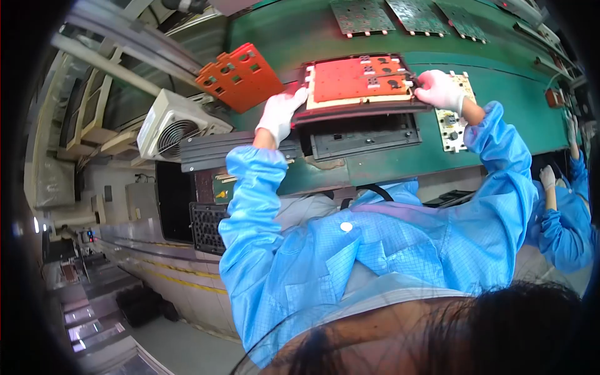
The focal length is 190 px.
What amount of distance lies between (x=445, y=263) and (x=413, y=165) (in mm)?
292

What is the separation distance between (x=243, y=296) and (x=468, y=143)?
426 mm

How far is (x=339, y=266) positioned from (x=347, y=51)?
20.31 inches

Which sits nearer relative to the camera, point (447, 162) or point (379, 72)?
point (379, 72)

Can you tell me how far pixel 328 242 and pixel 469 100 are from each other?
1.111 ft

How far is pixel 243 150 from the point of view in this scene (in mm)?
324

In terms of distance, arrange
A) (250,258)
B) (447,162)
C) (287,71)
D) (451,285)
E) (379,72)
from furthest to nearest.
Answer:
(287,71)
(447,162)
(379,72)
(250,258)
(451,285)

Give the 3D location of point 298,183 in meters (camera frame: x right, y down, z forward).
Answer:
(-0.028, 0.004, 0.488)

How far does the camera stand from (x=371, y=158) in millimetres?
438

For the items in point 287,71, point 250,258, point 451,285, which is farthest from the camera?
point 287,71

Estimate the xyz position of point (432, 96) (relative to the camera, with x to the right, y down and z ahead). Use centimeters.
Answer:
(21.9, -15.1, 26.7)

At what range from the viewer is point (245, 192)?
32.1 cm

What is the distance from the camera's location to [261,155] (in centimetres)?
32.6

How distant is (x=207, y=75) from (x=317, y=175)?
1.178 ft

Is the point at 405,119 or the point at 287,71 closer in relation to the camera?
the point at 405,119

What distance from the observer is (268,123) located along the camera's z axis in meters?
0.34

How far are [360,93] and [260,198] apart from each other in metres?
0.27

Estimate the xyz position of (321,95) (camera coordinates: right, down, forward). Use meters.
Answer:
(0.023, -0.174, 0.358)

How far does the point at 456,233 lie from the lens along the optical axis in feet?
0.65

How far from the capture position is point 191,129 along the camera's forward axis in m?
0.39

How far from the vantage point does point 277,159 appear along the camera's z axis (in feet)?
1.14

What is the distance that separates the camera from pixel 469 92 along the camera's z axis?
35.9 cm
